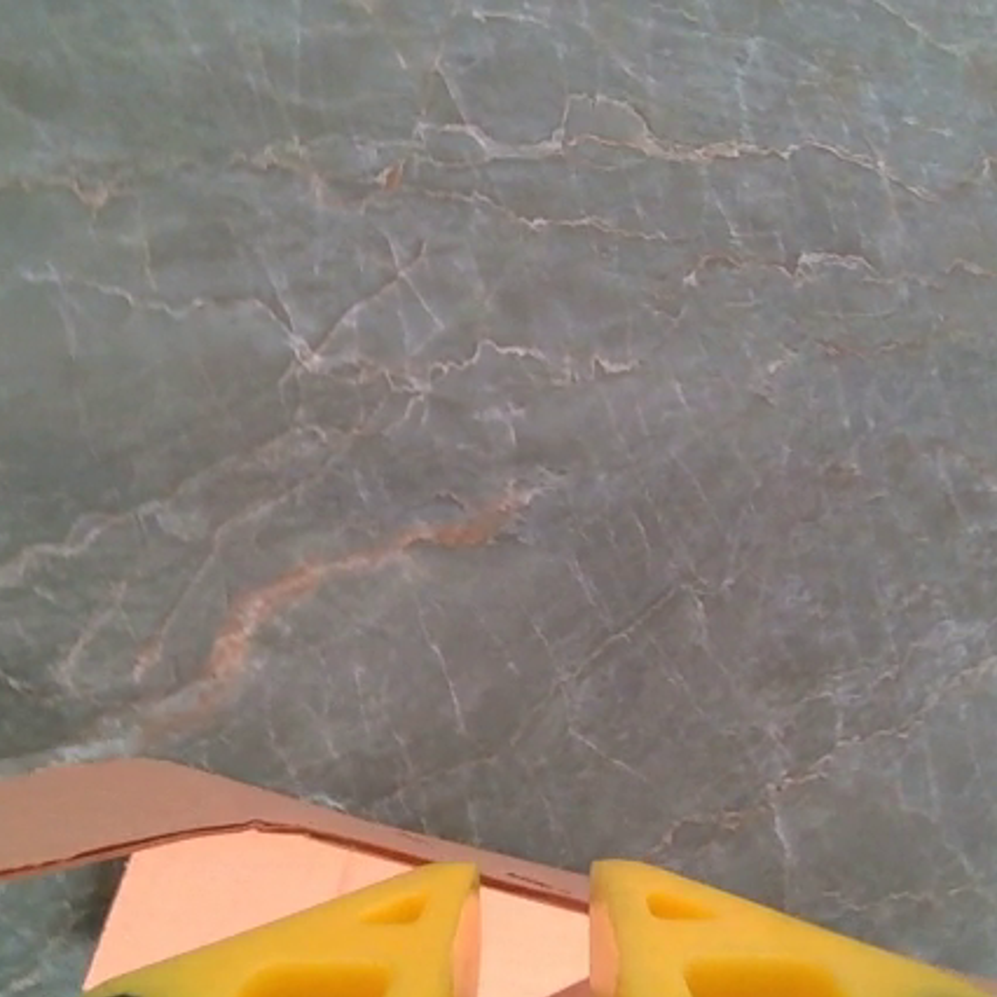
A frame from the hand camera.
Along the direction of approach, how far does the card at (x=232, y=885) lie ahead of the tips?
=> 65 millimeters
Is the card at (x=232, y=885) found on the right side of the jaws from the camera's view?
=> no
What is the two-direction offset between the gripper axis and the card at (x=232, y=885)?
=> 59 millimeters left, 63 millimeters down
